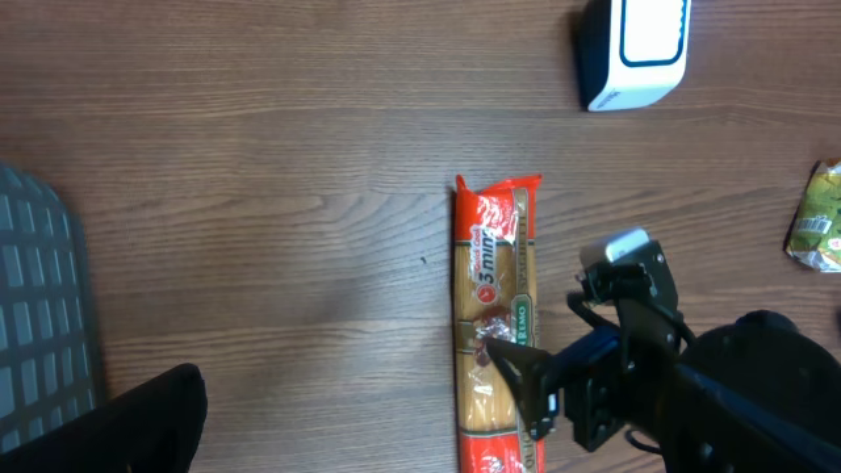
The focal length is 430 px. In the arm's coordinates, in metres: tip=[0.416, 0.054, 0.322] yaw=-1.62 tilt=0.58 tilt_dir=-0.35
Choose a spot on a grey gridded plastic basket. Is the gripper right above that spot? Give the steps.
Grey gridded plastic basket: pixel (50, 361)
Going straight down, the gripper lands at: (355, 303)
Error right in the picture ≈ -0.207 m
Error up in the picture ≈ -0.034 m
Picture right, in the arm's axes = (cos(yaw), sin(yaw)) = (cos(-1.62), sin(-1.62)) = (-0.049, -0.999)
Picture up, in the arm's axes = (-sin(yaw), cos(yaw)) = (0.999, -0.049)
Move = error right · picture right + error up · picture up = -0.207 · (-0.049, -0.999) + (-0.034) · (0.999, -0.049) = (-0.024, 0.208) m
Target = tip + move = (0.416, 0.054) + (-0.024, 0.208) = (0.392, 0.262) m
Length of the move = √((-0.024)² + 0.208²) = 0.209 m
Lined up (within 0.02 m)? 0.209 ≥ 0.02, so no
